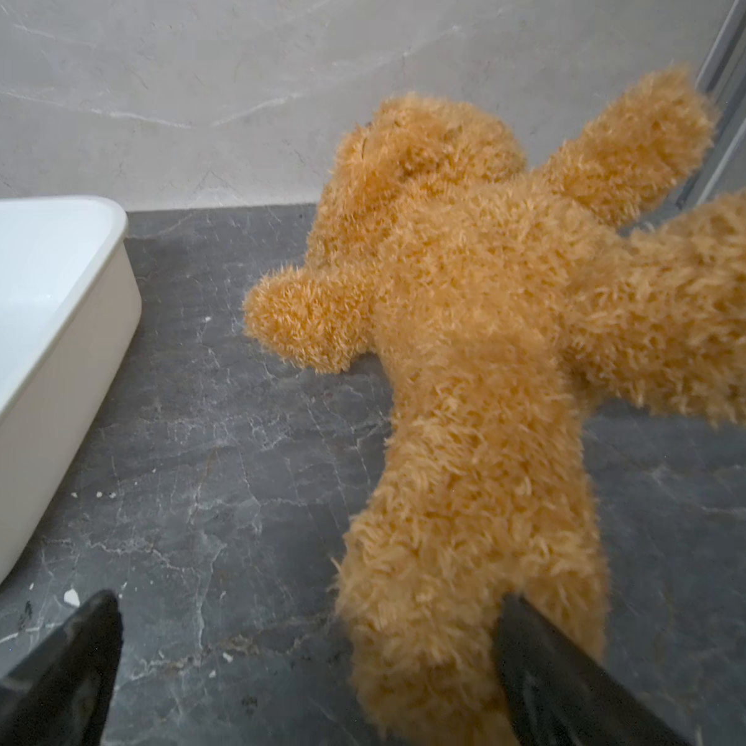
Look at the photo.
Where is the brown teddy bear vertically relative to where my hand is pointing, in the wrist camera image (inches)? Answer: 1.4 inches up
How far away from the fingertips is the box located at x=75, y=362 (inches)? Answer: 6.9 inches
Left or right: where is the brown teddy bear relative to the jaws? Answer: right
